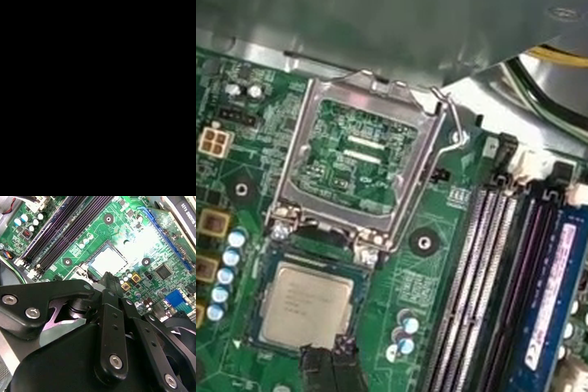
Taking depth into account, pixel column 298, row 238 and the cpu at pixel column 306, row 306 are 2.6 centimetres apart.
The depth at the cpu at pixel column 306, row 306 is 22.4 centimetres.
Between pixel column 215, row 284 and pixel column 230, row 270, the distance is 1.1 centimetres.
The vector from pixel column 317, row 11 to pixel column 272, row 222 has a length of 10.2 centimetres.
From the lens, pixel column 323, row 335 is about 22.8 centimetres away.
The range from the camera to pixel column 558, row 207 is 22.9 centimetres.
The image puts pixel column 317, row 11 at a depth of 14.6 centimetres.
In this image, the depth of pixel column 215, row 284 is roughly 22.2 centimetres.
